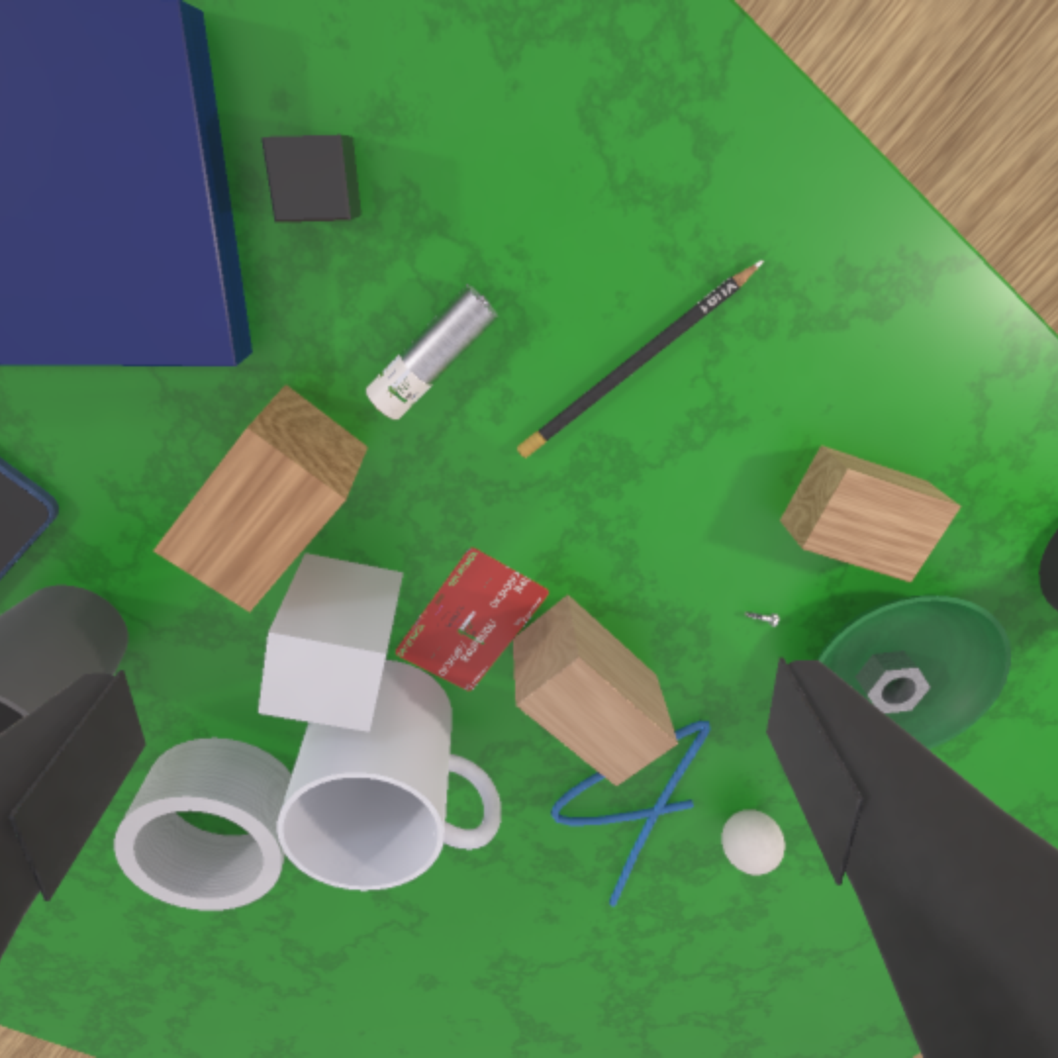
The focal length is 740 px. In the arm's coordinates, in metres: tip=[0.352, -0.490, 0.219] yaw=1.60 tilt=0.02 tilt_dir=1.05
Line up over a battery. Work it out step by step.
Battery: pixel (432, 353)
Where the gripper would land: (478, 343)
Offset right in the picture ≈ -0.021 m
Offset up in the picture ≈ 0.001 m
Picture right, in the arm's axes = (cos(yaw), sin(yaw)) = (cos(1.60), sin(1.60)) = (-0.029, 1.000)
Picture up, in the arm's axes = (-sin(yaw), cos(yaw)) = (-1.000, -0.029)
Move = offset right * picture right + offset up * picture up = -0.021 * (-0.029, 1.000) + 0.001 * (-1.000, -0.029) = (0.000, -0.021) m
Target = tip + move = (0.352, -0.490) + (0.000, -0.021) = (0.352, -0.511) m
Length of the move = sqrt(0.000^2 + (-0.021)^2) = 0.021 m
Already lined up (within 0.02 m)? 0.021 >= 0.02, so no
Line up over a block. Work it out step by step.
Block: pixel (265, 500)
Where the gripper would land: (478, 343)
Offset right in the picture ≈ -0.094 m
Offset up in the picture ≈ -0.052 m
Picture right, in the arm's axes = (cos(yaw), sin(yaw)) = (cos(1.60), sin(1.60)) = (-0.029, 1.000)
Picture up, in the arm's axes = (-sin(yaw), cos(yaw)) = (-1.000, -0.029)
Move = offset right * picture right + offset up * picture up = -0.094 * (-0.029, 1.000) + (-0.052) * (-1.000, -0.029) = (0.055, -0.092) m
Target = tip + move = (0.352, -0.490) + (0.055, -0.092) = (0.407, -0.582) m
Length of the move = sqrt(0.055^2 + (-0.092)^2) = 0.107 m
Already lined up (within 0.02 m)? 0.107 >= 0.02, so no
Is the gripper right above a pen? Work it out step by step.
Pen: pixel (637, 361)
Where the gripper would land: (478, 343)
Offset right in the picture ≈ 0.078 m
Offset up in the picture ≈ -0.008 m
Picture right, in the arm's axes = (cos(yaw), sin(yaw)) = (cos(1.60), sin(1.60)) = (-0.029, 1.000)
Picture up, in the arm's axes = (-sin(yaw), cos(yaw)) = (-1.000, -0.029)
Move = offset right * picture right + offset up * picture up = 0.078 * (-0.029, 1.000) + (-0.008) * (-1.000, -0.029) = (0.006, 0.078) m
Target = tip + move = (0.352, -0.490) + (0.006, 0.078) = (0.358, -0.412) m
Length of the move = sqrt(0.006^2 + 0.078^2) = 0.078 m
Lined up (within 0.02 m)? 0.078 >= 0.02, so no
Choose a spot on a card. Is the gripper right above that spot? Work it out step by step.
Card: pixel (471, 620)
Where the gripper would land: (478, 343)
Offset right in the picture ≈ -0.009 m
Offset up in the picture ≈ -0.160 m
Picture right, in the arm's axes = (cos(yaw), sin(yaw)) = (cos(1.60), sin(1.60)) = (-0.029, 1.000)
Picture up, in the arm's axes = (-sin(yaw), cos(yaw)) = (-1.000, -0.029)
Move = offset right * picture right + offset up * picture up = -0.009 * (-0.029, 1.000) + (-0.160) * (-1.000, -0.029) = (0.160, -0.004) m
Target = tip + move = (0.352, -0.490) + (0.160, -0.004) = (0.512, -0.494) m
Length of the move = sqrt(0.160^2 + (-0.004)^2) = 0.160 m
Lined up (within 0.02 m)? 0.160 >= 0.02, so no
